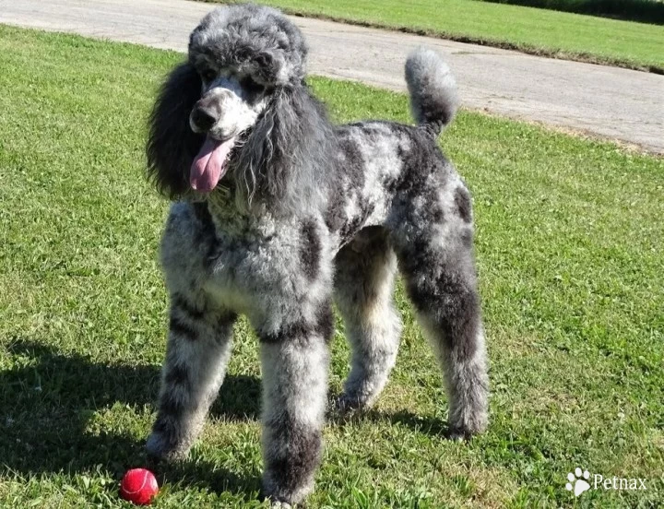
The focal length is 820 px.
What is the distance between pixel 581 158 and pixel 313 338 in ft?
26.9

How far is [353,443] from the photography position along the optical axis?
439cm

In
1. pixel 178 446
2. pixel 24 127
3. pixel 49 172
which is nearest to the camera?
pixel 178 446

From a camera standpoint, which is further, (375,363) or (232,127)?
(375,363)

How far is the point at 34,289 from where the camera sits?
546cm

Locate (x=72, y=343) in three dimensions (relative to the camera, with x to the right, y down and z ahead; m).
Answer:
(-1.56, 0.54, 4.95)

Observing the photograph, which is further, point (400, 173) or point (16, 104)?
point (16, 104)

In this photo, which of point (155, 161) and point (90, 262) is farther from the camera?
point (90, 262)

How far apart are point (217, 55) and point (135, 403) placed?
210 cm

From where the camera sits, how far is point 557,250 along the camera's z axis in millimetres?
7406

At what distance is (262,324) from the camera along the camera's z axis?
359 cm

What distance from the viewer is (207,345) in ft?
12.7

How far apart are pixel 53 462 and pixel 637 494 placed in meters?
2.86

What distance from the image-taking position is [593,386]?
5.18 metres

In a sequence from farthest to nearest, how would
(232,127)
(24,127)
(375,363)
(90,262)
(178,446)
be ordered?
(24,127)
(90,262)
(375,363)
(178,446)
(232,127)

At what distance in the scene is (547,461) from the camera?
4371 mm

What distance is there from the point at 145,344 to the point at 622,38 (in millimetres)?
27211

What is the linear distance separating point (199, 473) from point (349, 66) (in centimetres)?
1311

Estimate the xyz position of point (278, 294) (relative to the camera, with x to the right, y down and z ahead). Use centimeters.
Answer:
(-23, 17, 351)

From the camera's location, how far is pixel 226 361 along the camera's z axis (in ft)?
13.3

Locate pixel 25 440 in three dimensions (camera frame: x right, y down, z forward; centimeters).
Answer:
(-148, 90, 396)

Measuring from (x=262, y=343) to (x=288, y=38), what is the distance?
132cm

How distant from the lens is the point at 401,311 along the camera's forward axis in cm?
600
